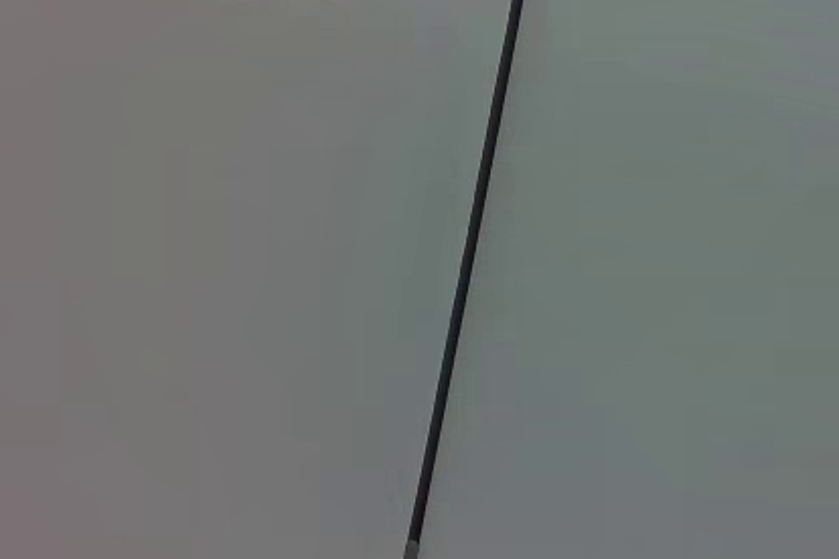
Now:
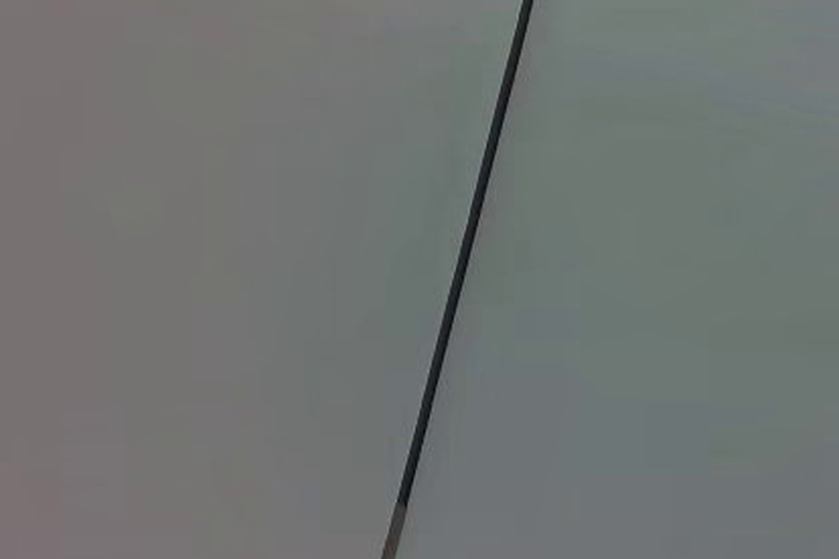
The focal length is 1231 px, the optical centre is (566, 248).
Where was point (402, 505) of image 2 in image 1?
[414, 539]
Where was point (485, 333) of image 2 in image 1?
[494, 345]
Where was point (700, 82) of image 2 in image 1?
[709, 62]
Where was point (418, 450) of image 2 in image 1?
[429, 476]
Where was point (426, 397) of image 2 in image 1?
[434, 418]
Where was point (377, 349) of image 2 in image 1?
[379, 369]
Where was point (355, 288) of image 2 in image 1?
[351, 304]
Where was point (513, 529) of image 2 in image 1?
[536, 555]
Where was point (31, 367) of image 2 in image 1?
[3, 410]
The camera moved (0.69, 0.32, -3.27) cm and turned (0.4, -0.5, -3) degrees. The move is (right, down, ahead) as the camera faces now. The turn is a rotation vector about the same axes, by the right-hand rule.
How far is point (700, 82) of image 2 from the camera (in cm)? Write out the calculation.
Match in image 1: (709, 62)
Lens distortion: small
With the camera's turn undone = (709, 62) rotated by (-0.4, 0.5, 3) degrees = (729, 79)
Shift in x = 729 − 700 = 29 px
Pixels from centre = 729 − 566 = 163 px
Depth = (focal length × move right − pixels from centre × move ahead) / shift = (1231 × 0.69 − 163 × (-3.27)) / 29 = (849.39 − (-533.01)) / 29 = 1382.4 / 29 = 47.7 cm
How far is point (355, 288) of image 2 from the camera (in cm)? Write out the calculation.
Match in image 1: (351, 304)
Lens distortion: small
With the camera's turn undone = (351, 304) rotated by (-0.4, 0.5, 3) degrees = (359, 301)
Shift in y = 301 − 288 = 13 px
Pixels from centre = 301 − 248 = 53 px
Depth = (focal length × move down − pixels from centre × move ahead) / shift = (1231 × 0.32 − 53 × (-3.27)) / 13 = (393.92 − (-173.31)) / 13 = 567.23 / 13 = 43.6 cm
